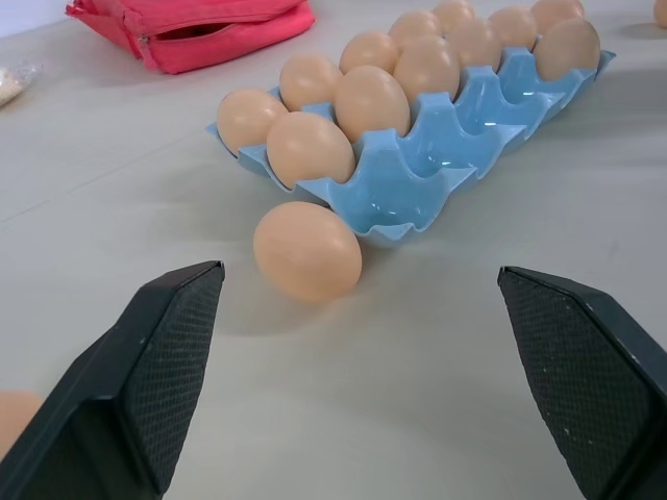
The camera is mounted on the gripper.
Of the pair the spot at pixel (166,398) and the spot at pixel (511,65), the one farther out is the spot at pixel (511,65).
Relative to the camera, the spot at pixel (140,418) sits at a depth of 2.4 inches.
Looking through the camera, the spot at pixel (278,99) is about 10.2 inches away.
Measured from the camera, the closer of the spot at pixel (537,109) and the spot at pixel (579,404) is the spot at pixel (579,404).
